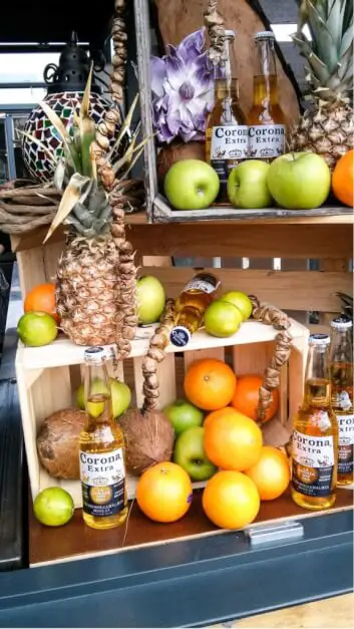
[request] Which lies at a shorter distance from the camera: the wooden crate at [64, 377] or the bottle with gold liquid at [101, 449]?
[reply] The bottle with gold liquid
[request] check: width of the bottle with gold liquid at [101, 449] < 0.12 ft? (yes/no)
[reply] No
